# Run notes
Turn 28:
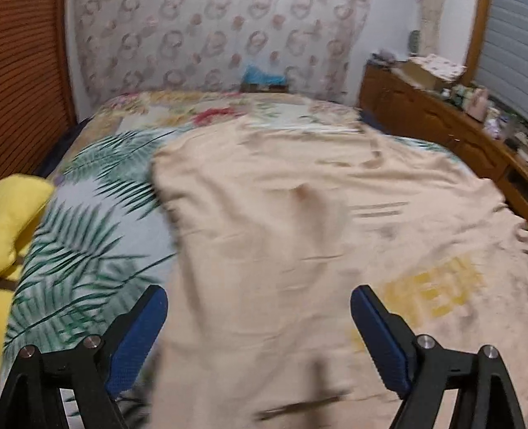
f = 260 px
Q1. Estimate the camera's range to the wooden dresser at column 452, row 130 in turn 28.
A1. 46.3 inches

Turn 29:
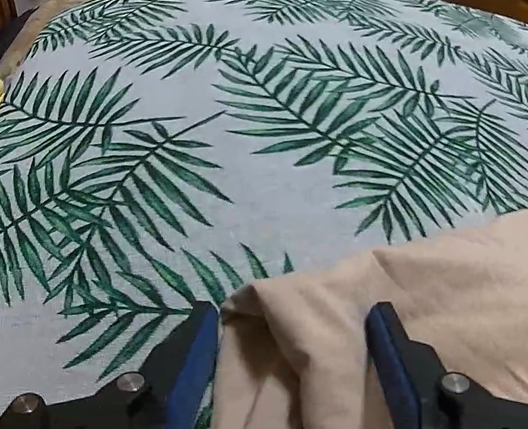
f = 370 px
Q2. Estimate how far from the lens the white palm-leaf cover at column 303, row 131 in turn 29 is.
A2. 7.5 inches

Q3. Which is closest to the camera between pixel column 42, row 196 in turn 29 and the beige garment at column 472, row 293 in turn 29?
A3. the beige garment at column 472, row 293 in turn 29

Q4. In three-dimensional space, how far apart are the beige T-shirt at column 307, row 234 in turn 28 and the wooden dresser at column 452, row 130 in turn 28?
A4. 61.1 inches

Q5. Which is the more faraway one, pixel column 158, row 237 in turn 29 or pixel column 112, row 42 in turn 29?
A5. pixel column 112, row 42 in turn 29

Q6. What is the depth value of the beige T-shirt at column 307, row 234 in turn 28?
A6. 8.1 inches

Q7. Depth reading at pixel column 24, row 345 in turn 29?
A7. 4.4 inches

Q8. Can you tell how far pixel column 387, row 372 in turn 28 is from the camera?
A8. 2.6 inches

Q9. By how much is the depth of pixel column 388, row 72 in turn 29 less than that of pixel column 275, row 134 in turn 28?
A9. 4.0 inches

